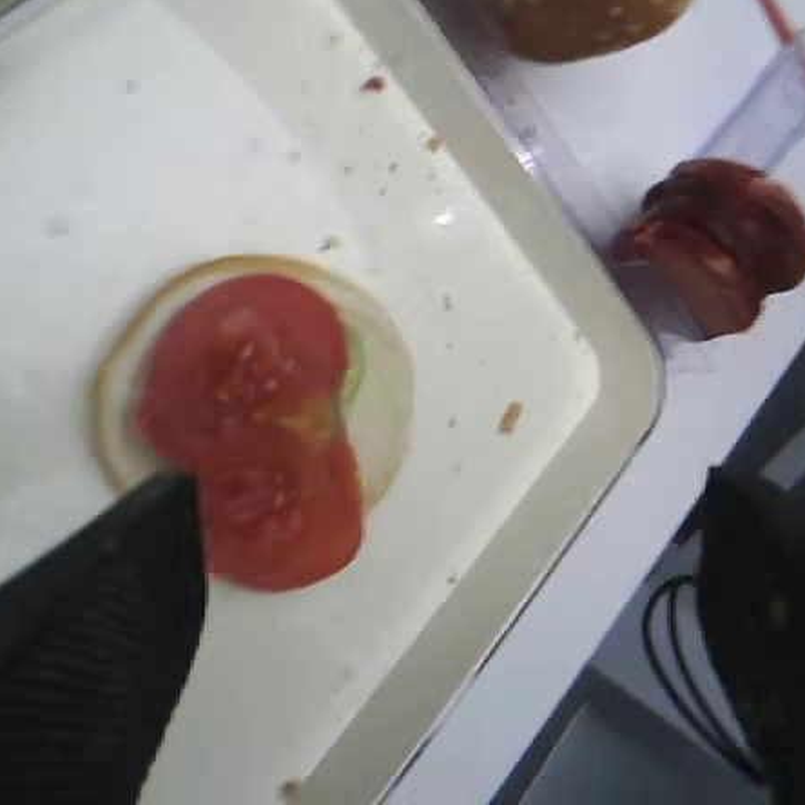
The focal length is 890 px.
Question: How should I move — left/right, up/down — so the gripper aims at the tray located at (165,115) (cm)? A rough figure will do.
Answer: Slide 8 centimeters left and 3 centimeters up.

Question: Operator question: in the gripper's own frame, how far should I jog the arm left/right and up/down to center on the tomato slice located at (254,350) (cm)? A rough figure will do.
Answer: Shift 5 centimeters left and 2 centimeters down.

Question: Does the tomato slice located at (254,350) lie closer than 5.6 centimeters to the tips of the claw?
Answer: no

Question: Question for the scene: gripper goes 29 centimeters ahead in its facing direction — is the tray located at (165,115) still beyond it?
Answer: no

